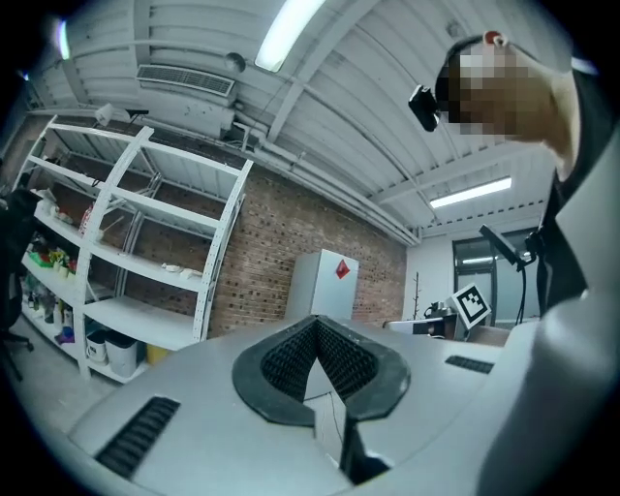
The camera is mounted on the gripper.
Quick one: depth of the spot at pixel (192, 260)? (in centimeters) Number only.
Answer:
124.1
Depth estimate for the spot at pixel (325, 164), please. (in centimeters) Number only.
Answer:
202.9
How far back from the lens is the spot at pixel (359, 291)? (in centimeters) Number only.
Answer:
238.9
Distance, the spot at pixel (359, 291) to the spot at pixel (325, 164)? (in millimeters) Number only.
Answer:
2140
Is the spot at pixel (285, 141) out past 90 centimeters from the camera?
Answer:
Yes
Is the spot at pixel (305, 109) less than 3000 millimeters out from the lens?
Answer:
Yes
